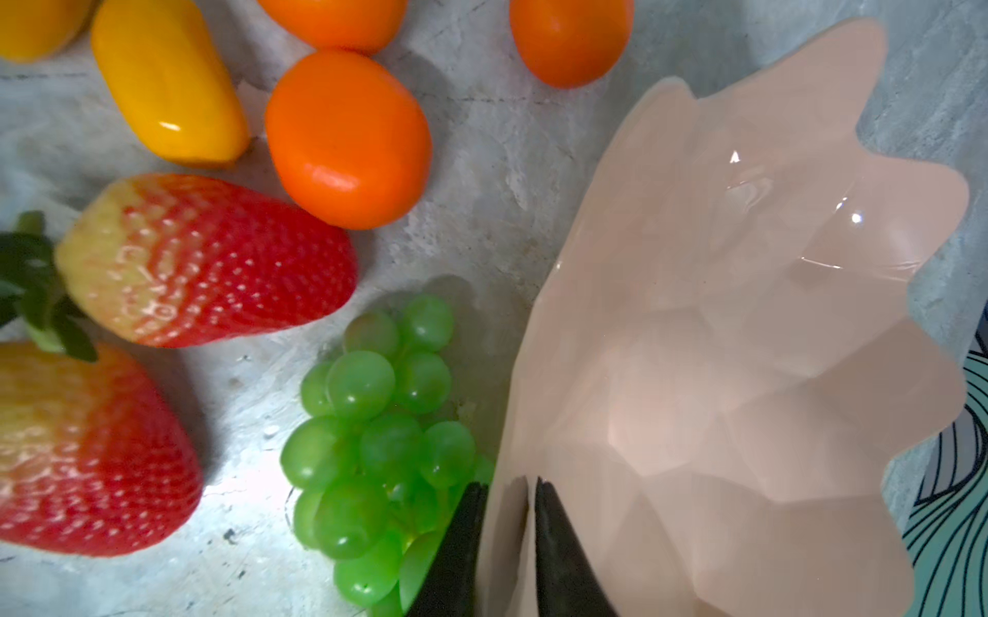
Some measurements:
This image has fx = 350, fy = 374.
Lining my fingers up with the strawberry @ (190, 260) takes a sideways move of 7.2 cm to the left.
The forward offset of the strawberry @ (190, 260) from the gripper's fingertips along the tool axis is 1.2 cm.
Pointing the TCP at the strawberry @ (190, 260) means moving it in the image up.
